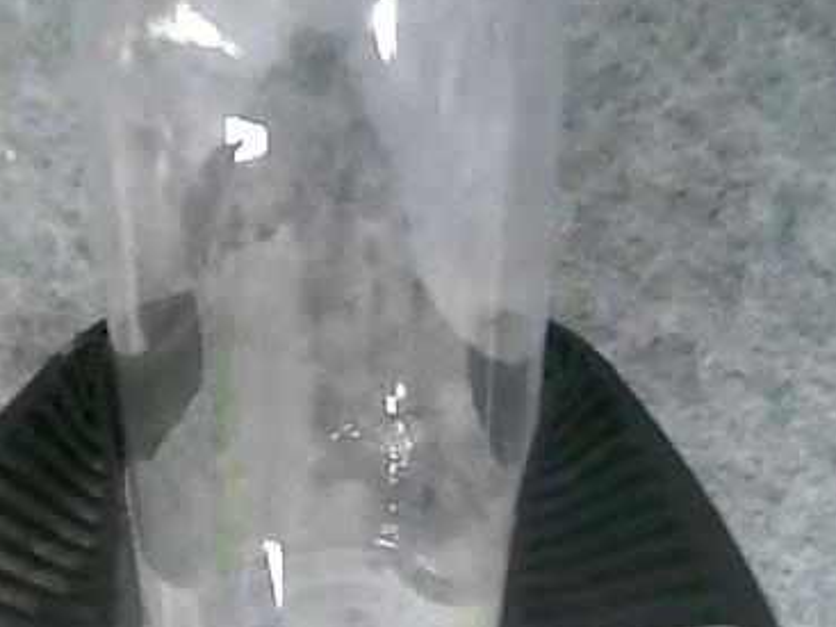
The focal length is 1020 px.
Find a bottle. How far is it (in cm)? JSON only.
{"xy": [320, 21], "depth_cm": 10.3}
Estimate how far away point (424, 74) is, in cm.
10.5
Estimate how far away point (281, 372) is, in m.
0.121
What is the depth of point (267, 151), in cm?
10.9
